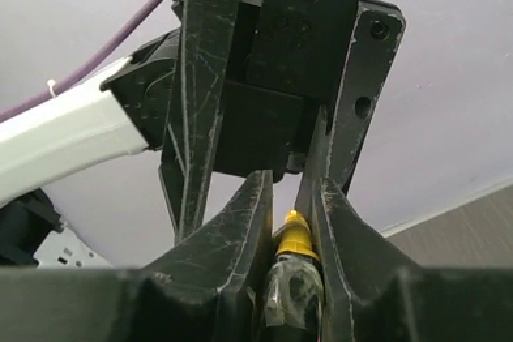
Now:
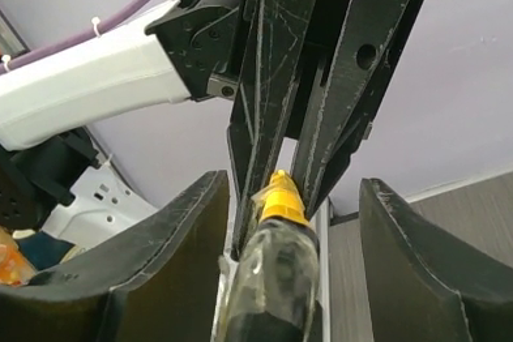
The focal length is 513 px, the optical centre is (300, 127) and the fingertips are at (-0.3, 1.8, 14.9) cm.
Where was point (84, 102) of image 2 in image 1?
[43, 162]
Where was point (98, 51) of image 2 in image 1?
[55, 111]
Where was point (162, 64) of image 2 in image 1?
[118, 118]
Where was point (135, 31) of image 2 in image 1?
[90, 89]
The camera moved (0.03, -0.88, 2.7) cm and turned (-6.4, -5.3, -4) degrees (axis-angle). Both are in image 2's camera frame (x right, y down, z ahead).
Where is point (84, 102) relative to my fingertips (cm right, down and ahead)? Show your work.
In image 1: (43, 162)
Lens distortion: small
Without the rotation = (43, 162) rotated by (6.4, 5.3, 4) degrees = (100, 89)
Disparity in x = 100 − 84 = 16 px
Pixels from centre = 100 − 300 = -200 px
Depth = (focal length × move right − pixels from centre × move ahead) / disparity = (513 × 0.03 − (-200) × 2.7) / 16 = (15.39 − (-540)) / 16 = 555.39 / 16 = 34.7 cm
Right of the camera ≈ -14.8 cm
Down from the camera ≈ -1.7 cm
Offset = (right, down, depth) − fingertips = (-14.8, -1.7, 34.7) − (-0.3, 1.8, 14.9) = (-14.5, -3.5, 19.8) cm
Between the fingers? no
